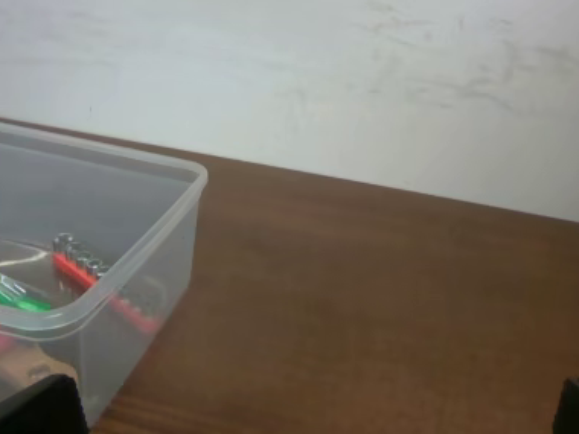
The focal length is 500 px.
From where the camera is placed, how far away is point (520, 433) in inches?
12.19

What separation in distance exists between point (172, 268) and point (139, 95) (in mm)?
368

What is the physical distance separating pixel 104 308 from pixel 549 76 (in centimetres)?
51.8

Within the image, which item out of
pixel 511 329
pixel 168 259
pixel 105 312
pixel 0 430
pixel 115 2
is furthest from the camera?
pixel 115 2

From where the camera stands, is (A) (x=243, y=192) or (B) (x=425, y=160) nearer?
(A) (x=243, y=192)

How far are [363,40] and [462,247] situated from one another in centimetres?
25.6

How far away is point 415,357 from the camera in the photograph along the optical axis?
1.185ft

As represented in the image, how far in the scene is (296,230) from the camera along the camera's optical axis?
505 mm

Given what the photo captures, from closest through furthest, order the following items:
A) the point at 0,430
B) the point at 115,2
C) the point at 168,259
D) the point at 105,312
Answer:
the point at 0,430 → the point at 105,312 → the point at 168,259 → the point at 115,2

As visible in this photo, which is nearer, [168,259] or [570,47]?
[168,259]

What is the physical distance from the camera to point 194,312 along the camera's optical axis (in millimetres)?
377

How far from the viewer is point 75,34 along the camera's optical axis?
615 millimetres

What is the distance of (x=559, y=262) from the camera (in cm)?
51.2

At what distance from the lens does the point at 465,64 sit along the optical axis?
1.792ft

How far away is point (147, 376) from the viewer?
31.9 cm

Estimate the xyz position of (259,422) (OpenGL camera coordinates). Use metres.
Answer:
(-0.017, -0.124, -0.298)

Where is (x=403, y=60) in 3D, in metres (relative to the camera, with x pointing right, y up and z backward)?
(0.130, 0.179, -0.557)

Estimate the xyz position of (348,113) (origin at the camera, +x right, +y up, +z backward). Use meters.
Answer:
(0.072, 0.126, -0.600)

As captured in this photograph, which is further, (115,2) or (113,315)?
(115,2)

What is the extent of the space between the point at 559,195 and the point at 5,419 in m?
0.646

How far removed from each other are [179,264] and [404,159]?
35.7 cm

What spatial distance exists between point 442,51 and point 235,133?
270mm

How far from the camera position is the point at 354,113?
0.598 metres
